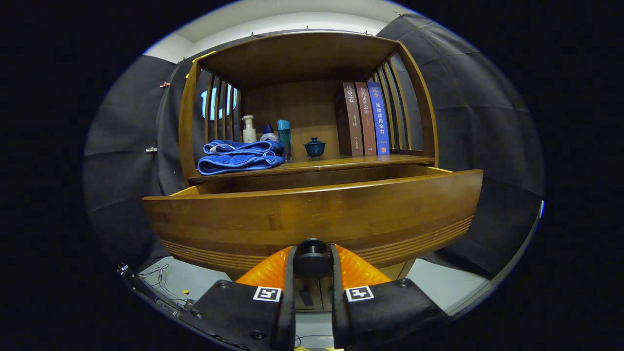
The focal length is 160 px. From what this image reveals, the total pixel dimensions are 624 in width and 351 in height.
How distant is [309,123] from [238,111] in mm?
296

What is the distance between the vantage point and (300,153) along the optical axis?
0.611m

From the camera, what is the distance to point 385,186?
0.138 metres

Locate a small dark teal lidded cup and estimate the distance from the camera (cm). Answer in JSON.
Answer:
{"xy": [315, 147], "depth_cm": 49.0}

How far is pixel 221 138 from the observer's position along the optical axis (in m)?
0.423

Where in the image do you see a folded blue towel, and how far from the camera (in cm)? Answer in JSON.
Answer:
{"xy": [241, 157], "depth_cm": 29.1}

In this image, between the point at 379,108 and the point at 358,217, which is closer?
the point at 358,217

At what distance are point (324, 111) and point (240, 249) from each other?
1.948 ft

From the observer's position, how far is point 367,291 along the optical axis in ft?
0.200

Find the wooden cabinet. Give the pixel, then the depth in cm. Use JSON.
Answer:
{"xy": [187, 122], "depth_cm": 24.9}

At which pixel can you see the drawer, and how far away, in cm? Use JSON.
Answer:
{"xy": [312, 219], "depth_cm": 14.0}

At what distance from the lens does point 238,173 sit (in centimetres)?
27.2

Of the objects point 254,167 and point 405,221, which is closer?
point 405,221

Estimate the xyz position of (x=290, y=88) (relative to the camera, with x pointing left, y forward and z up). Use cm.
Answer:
(10.2, 53.8, 43.1)

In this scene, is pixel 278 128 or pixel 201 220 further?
pixel 278 128

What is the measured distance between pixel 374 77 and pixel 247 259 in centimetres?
67.8

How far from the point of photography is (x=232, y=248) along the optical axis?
0.143 meters

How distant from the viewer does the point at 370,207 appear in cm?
14.1

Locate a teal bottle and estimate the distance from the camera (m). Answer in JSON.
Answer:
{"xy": [284, 139], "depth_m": 0.462}

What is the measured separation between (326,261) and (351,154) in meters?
0.400

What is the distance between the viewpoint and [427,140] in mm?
271

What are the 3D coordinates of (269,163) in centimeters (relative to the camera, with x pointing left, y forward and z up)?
(8.7, 29.1, 4.0)

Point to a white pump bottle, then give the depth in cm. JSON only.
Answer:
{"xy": [249, 129], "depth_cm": 46.0}
